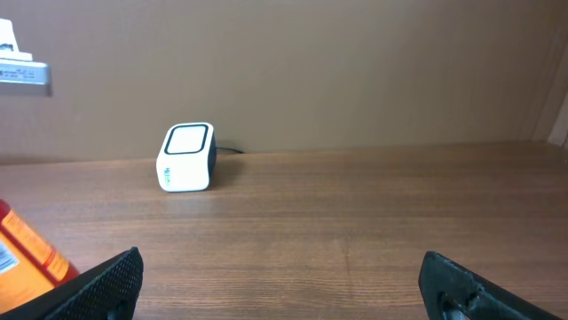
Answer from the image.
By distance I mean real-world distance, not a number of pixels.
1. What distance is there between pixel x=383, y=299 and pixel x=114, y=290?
283 mm
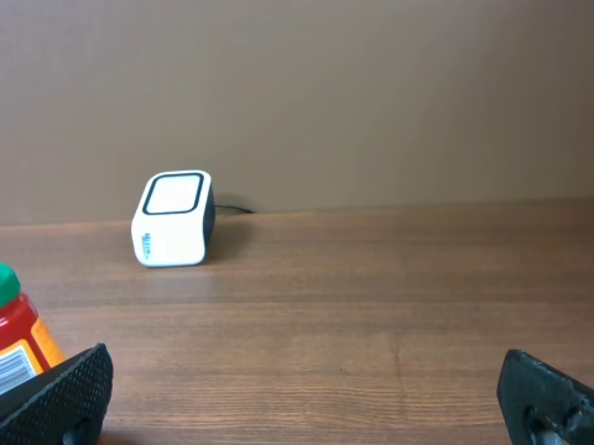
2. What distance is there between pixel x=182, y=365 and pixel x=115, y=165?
389 mm
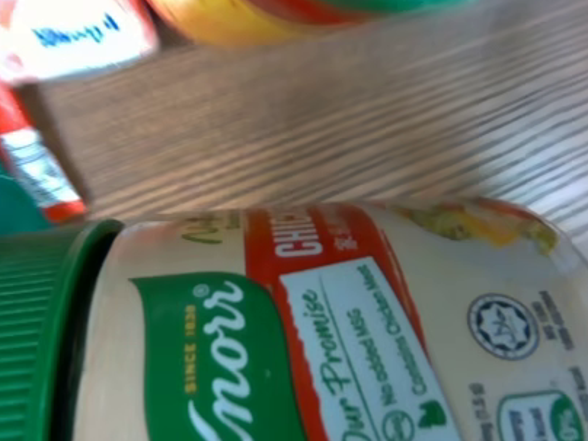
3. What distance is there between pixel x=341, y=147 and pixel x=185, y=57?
83 mm
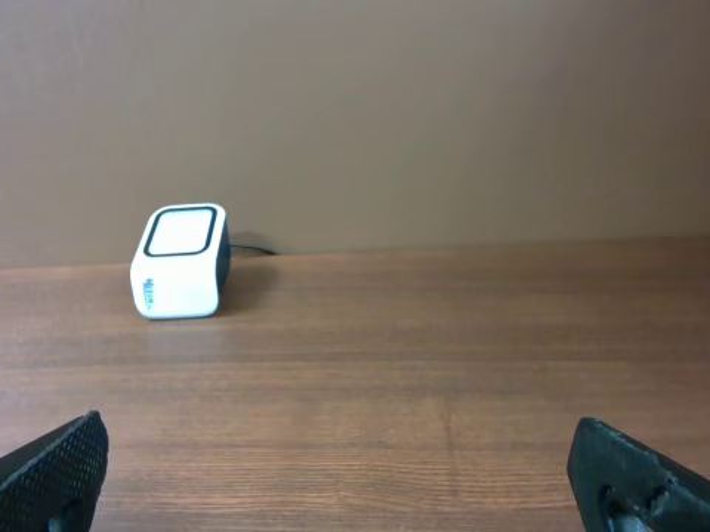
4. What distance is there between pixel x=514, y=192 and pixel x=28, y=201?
631 mm
